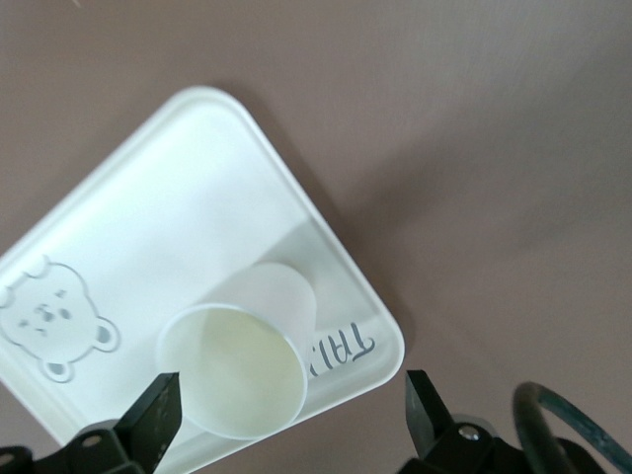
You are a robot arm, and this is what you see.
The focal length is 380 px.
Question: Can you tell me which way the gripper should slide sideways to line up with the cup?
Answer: left

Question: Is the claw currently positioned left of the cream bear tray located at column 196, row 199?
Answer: no

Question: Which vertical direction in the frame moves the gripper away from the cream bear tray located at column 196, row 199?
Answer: down

